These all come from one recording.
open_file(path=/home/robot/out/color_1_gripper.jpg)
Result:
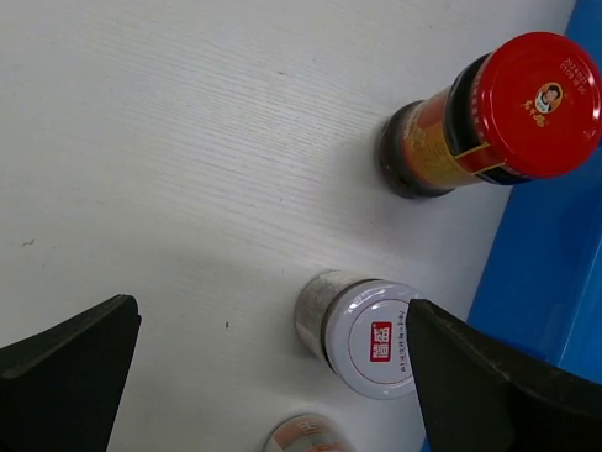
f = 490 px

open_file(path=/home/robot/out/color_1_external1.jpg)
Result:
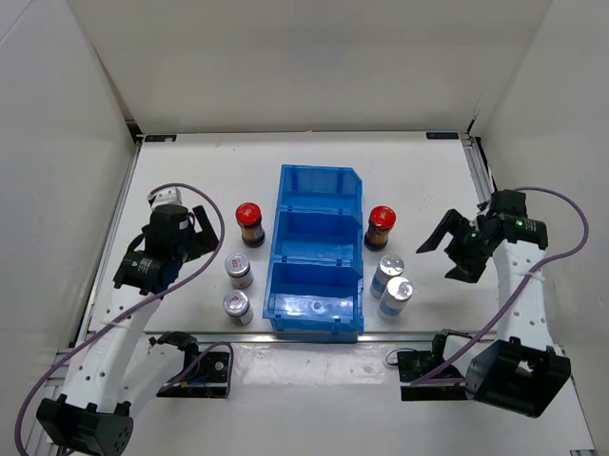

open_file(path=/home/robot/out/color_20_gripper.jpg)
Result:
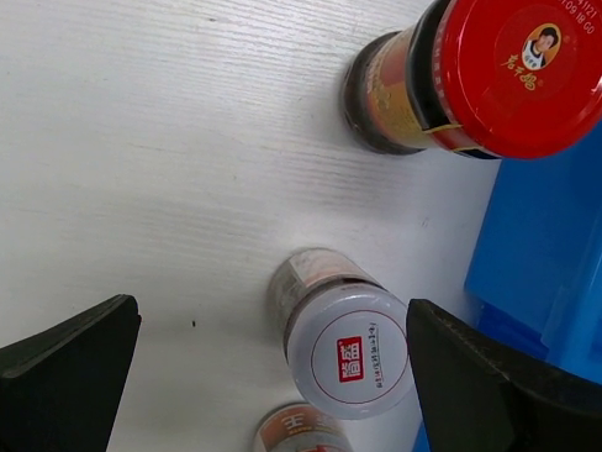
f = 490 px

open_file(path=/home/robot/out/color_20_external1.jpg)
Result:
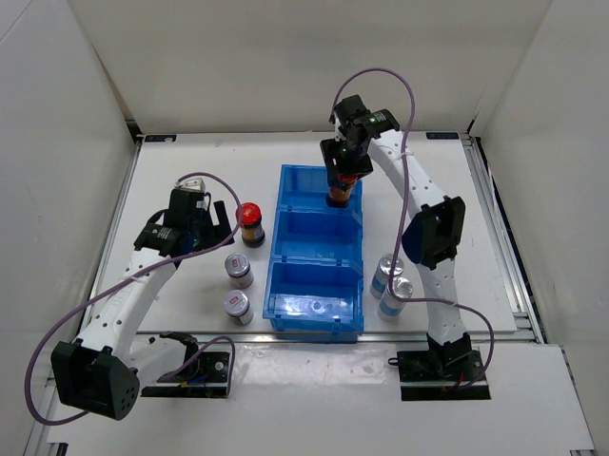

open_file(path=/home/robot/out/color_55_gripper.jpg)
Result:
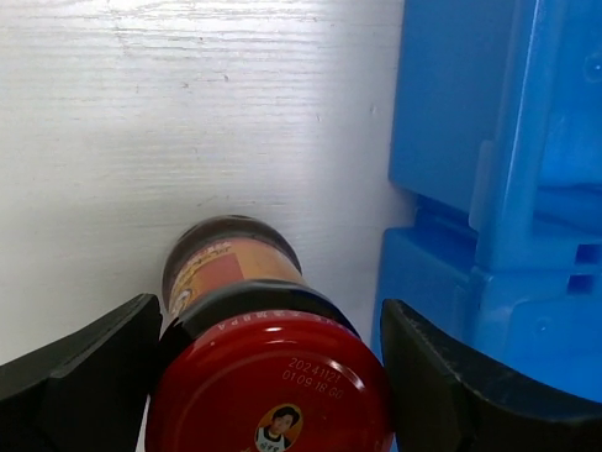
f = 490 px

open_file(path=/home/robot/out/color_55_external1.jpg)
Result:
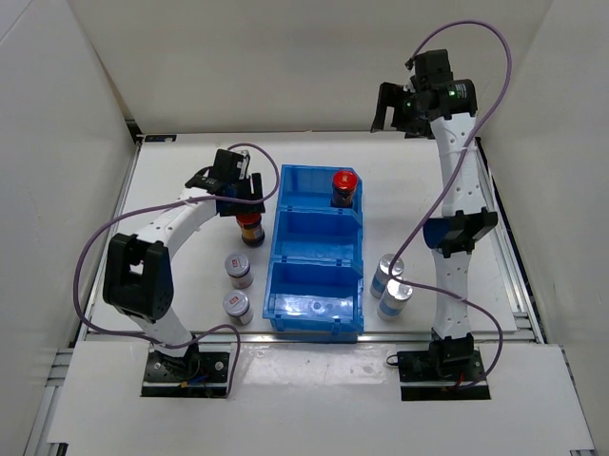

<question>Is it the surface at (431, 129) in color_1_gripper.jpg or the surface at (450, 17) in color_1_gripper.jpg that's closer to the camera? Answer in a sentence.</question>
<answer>Checking the surface at (431, 129) in color_1_gripper.jpg against the surface at (450, 17) in color_1_gripper.jpg, the one with less depth is the surface at (431, 129) in color_1_gripper.jpg.</answer>
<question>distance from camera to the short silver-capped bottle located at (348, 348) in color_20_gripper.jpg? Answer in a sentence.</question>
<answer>From the lens, the short silver-capped bottle located at (348, 348) in color_20_gripper.jpg is about 20.8cm away.</answer>
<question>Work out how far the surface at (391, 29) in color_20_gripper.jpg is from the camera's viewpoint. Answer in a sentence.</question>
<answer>Relative to the camera, the surface at (391, 29) in color_20_gripper.jpg sits at a depth of 28.5cm.</answer>
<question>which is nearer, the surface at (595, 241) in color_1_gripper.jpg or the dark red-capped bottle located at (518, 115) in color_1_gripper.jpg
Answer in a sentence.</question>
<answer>Comparing the surface at (595, 241) in color_1_gripper.jpg and the dark red-capped bottle located at (518, 115) in color_1_gripper.jpg, the smaller distance from the camera belongs to the dark red-capped bottle located at (518, 115) in color_1_gripper.jpg.</answer>
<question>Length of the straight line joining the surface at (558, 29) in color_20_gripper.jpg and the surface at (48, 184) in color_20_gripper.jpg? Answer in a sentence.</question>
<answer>The surface at (558, 29) in color_20_gripper.jpg and the surface at (48, 184) in color_20_gripper.jpg are 24.9cm apart.</answer>
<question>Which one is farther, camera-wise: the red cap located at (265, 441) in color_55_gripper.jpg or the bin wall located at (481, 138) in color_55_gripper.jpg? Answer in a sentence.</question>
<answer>Comparing the bin wall located at (481, 138) in color_55_gripper.jpg and the red cap located at (265, 441) in color_55_gripper.jpg, the more distant object is the bin wall.</answer>
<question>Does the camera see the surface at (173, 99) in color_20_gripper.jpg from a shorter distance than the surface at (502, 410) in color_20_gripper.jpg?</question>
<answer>no</answer>
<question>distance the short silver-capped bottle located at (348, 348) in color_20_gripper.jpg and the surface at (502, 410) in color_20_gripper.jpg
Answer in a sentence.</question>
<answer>The actual distance between the short silver-capped bottle located at (348, 348) in color_20_gripper.jpg and the surface at (502, 410) in color_20_gripper.jpg is close to 12.9cm.</answer>
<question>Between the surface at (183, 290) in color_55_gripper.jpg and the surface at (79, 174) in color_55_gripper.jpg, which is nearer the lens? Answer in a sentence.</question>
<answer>Comparing the surface at (79, 174) in color_55_gripper.jpg with the surface at (183, 290) in color_55_gripper.jpg, the nearer to the camera is the surface at (183, 290) in color_55_gripper.jpg.</answer>
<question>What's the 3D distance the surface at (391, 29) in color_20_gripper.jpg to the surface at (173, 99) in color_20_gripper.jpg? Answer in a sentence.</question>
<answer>The actual distance between the surface at (391, 29) in color_20_gripper.jpg and the surface at (173, 99) in color_20_gripper.jpg is close to 13.1cm.</answer>
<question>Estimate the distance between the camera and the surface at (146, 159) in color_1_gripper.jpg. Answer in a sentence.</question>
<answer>Relative to the camera, the surface at (146, 159) in color_1_gripper.jpg sits at a depth of 31.4cm.</answer>
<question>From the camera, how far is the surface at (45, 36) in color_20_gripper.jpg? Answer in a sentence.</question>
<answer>Along the camera's viewing axis, the surface at (45, 36) in color_20_gripper.jpg is 25.3cm out.</answer>
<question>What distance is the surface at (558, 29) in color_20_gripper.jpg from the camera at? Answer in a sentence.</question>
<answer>The range from the camera to the surface at (558, 29) in color_20_gripper.jpg is 16.1cm.</answer>
